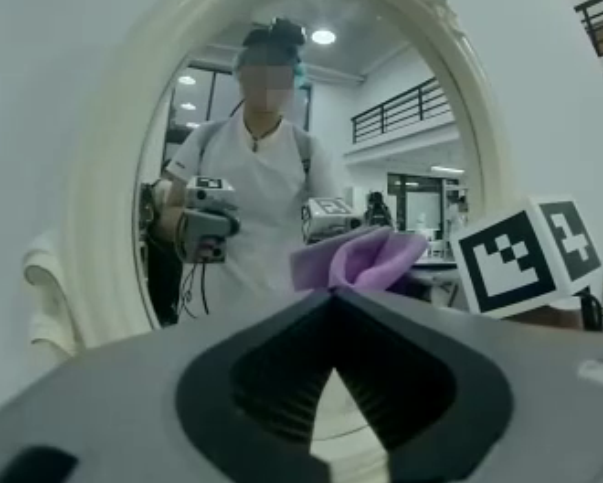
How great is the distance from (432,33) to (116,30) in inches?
15.59

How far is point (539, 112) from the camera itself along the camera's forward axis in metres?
0.417

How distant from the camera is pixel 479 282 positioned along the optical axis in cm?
16.2

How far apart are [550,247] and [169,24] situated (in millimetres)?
321

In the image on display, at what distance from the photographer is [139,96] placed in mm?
191

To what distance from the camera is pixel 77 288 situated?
0.190 metres

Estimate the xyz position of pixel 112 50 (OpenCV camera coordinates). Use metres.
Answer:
(-0.165, -0.146, 0.171)

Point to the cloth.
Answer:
(362, 262)

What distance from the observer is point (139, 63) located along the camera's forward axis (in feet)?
0.585

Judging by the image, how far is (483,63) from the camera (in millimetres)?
319

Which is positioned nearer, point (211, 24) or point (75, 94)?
point (75, 94)

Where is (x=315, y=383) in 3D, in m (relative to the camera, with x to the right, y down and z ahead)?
(0.005, 0.056, 0.110)

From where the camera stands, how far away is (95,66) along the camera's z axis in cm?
17.1

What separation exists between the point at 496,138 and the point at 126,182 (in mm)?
466

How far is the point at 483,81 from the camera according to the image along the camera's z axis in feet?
1.026

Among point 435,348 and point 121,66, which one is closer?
point 435,348

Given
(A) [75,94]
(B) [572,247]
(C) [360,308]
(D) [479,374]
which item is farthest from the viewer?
(A) [75,94]

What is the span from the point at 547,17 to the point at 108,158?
3.712 ft
